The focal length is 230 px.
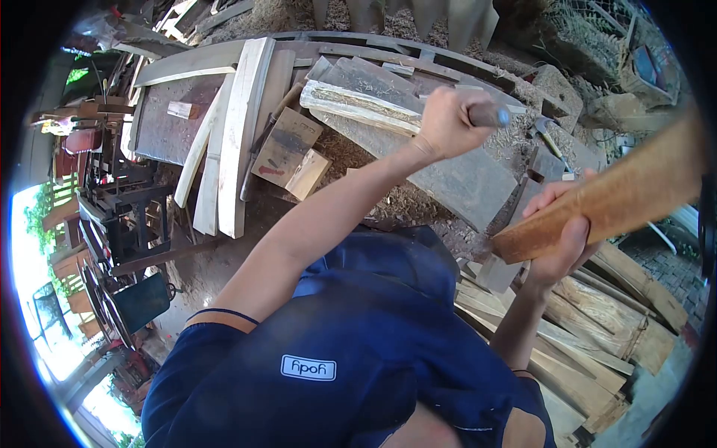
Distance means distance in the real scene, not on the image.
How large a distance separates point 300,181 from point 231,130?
0.269 metres

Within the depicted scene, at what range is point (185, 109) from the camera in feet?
1.789

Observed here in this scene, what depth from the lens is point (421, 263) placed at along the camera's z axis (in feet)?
1.174

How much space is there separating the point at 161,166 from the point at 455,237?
2.244 metres

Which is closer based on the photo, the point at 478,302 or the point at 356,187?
the point at 356,187

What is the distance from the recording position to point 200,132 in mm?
591

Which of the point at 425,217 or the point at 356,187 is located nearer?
the point at 356,187

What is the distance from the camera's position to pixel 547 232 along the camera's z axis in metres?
0.153

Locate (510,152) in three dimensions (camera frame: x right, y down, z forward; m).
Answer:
(0.390, -0.198, 0.507)

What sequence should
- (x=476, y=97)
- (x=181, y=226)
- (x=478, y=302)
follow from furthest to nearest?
(x=181, y=226) → (x=478, y=302) → (x=476, y=97)

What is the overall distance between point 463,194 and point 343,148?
12.70 inches

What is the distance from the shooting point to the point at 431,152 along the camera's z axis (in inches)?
9.72

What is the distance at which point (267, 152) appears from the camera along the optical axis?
0.540 meters

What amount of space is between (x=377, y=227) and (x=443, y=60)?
1.889ft

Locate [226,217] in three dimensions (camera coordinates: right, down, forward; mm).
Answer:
(-442, -27, 633)

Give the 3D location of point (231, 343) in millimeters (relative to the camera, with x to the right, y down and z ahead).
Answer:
(-96, 83, 127)

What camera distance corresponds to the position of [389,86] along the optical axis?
1.278ft

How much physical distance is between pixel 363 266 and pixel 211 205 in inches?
23.49

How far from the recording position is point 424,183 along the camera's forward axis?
439 mm

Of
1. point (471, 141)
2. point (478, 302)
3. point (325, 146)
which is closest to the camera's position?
point (471, 141)

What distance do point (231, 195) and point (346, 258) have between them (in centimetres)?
45.8

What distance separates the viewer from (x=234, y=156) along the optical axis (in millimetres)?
548

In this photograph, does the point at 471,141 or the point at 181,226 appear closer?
the point at 471,141
